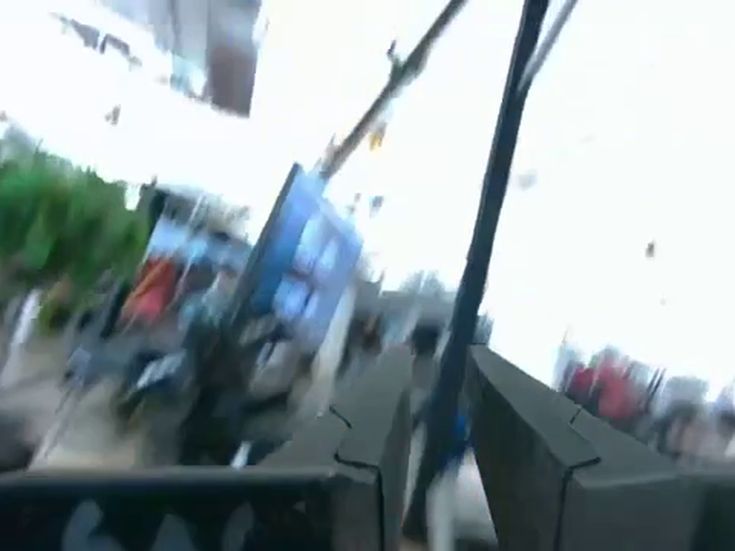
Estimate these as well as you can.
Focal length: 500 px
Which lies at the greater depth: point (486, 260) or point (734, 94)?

point (734, 94)

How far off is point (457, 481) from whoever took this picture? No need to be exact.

84 centimeters

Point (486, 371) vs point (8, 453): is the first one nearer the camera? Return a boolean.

true

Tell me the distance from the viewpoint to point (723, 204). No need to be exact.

272 centimeters

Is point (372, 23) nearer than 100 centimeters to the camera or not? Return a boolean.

false

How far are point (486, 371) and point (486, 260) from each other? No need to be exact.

73 centimeters

